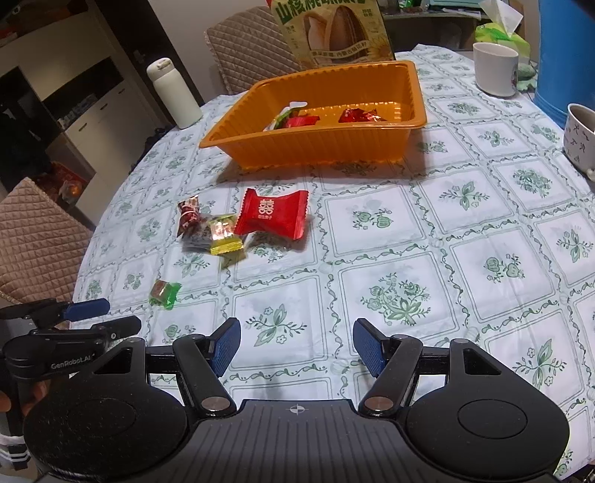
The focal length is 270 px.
Query: distance camera the green-wrapped candy at (x=165, y=293)
Result: 27.7 centimeters
Query: Is it the big seed bag at (x=334, y=29) or the red packet at (x=273, y=213) that's closer to the camera?
Result: the red packet
Query: Range to the orange tray at (x=315, y=148)?
Result: 30.4 centimeters
Query: Estimate depth: the yellow candy at (x=225, y=239).
Result: 26.8 centimeters
Query: what depth is point (x=449, y=382) at
Result: 6.0 centimeters
Query: Given point (x=499, y=366) and point (x=364, y=385), return the one closer to the camera.
Result: point (x=499, y=366)
Query: camera to point (x=321, y=217) distance pls
Result: 28.0 centimeters
Query: Check whether the distance from the camera to point (x=474, y=299) is below 10 centimeters.
Result: no
